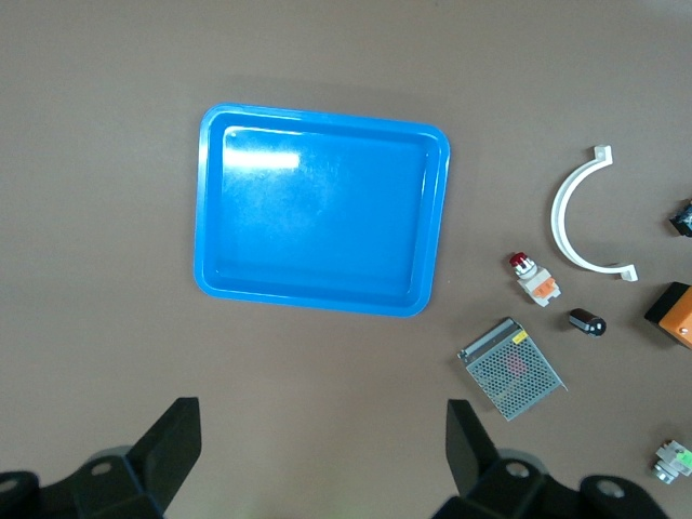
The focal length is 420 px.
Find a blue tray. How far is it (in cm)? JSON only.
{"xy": [320, 204], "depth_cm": 59.6}
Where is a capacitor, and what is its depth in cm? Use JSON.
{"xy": [582, 319], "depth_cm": 59.1}
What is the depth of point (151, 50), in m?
0.560
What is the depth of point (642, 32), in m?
0.559
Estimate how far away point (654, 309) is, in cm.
61.2
